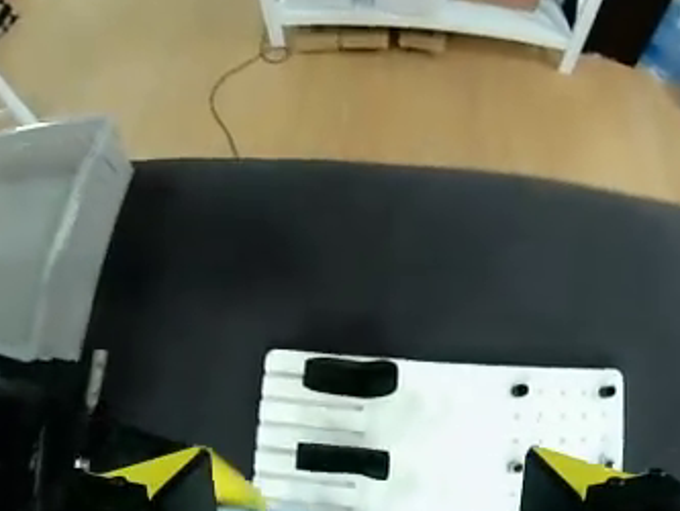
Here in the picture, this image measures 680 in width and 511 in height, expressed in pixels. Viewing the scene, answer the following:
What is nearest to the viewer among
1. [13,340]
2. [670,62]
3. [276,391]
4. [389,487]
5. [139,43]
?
[389,487]

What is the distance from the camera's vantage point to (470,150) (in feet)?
4.264

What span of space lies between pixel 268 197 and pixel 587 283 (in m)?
0.300

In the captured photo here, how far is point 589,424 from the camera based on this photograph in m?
0.283

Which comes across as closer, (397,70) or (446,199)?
(446,199)

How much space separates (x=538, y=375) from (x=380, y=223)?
18.4cm

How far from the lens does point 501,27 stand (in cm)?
133.0

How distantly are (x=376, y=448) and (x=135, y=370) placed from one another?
219 mm

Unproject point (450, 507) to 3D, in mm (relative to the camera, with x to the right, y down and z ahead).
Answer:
(78, 185, 271)

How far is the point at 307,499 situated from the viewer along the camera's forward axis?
0.284m

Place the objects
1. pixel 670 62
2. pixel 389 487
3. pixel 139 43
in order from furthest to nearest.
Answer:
pixel 139 43 → pixel 670 62 → pixel 389 487

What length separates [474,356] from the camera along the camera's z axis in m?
0.323

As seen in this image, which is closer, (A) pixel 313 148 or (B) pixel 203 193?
(B) pixel 203 193

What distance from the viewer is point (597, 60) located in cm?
145.2

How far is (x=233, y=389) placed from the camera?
0.330 meters

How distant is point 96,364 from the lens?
18.5cm

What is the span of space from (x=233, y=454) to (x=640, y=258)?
1.329 feet

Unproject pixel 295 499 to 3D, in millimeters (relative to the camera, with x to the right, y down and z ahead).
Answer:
(-37, 180, 285)

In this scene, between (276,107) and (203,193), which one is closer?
(203,193)

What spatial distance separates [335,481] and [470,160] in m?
1.172

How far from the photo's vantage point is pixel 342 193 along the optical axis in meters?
0.394

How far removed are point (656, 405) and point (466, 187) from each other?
0.267 meters

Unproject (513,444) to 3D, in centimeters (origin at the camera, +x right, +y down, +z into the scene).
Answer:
(13.0, 14.2, 28.5)
